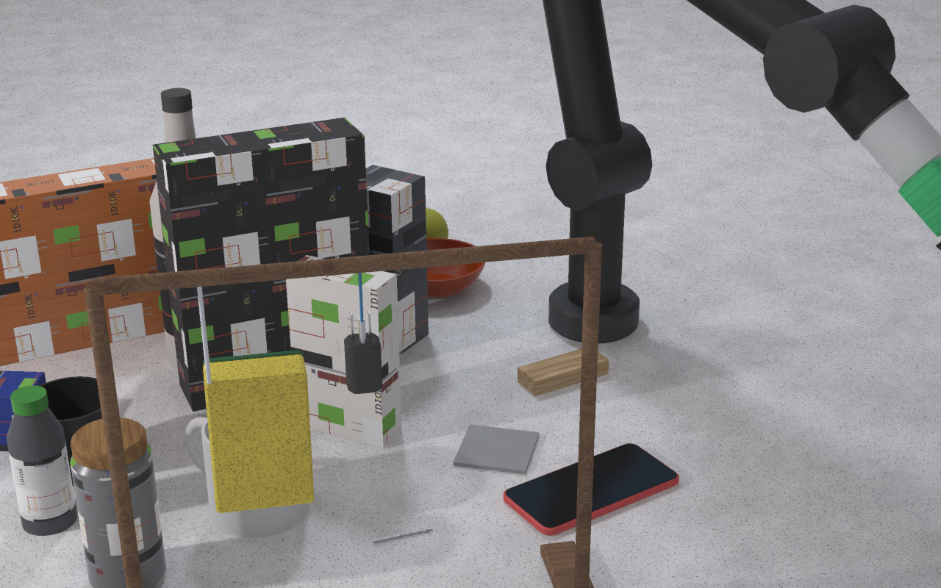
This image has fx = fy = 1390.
Input: Give an estimate of the distance between the spot at (906,163) and the phone at (612,488).
A) 0.39 meters
B) 0.69 meters
Output: A
Input: What's the distance from my viewpoint to the sponge at (259,431)?
A) 1.01 meters
B) 0.21 meters
C) 0.60 meters
D) 0.36 meters
Output: A
Input: Compare the depth of the phone at (612,488) and the plug at (363,359). Which is farther?
A) the plug
B) the phone
Output: B
Input: is the spot at (647,51) behind the spot at (401,537) depth-wise
A) Yes
B) No
Output: A
Input: Hey, which is nearer the camera, the spot at (208,239) or the spot at (138,492)?
A) the spot at (208,239)
B) the spot at (138,492)
Output: B
Input: How far apart, point to point, are the plug at (363,359) and the sponge at (259,431)?
A) 0.35 meters
B) 0.15 meters
C) 0.22 meters
D) 0.09 meters
Output: D
Input: From the camera, how far is the spot at (565,199)?
A) 0.36 meters
B) 1.50 meters
C) 0.74 meters
D) 3.07 meters
Output: B
